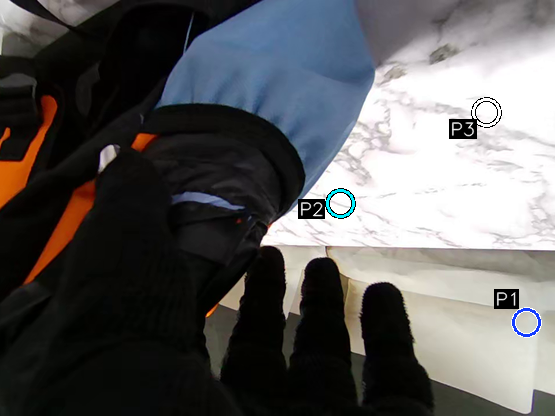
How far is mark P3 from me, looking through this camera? ~20.5 centimeters.
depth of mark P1 ~50.4 centimeters.
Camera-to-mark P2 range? ~37.0 centimeters.
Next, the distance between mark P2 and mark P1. ~37.5 centimeters.
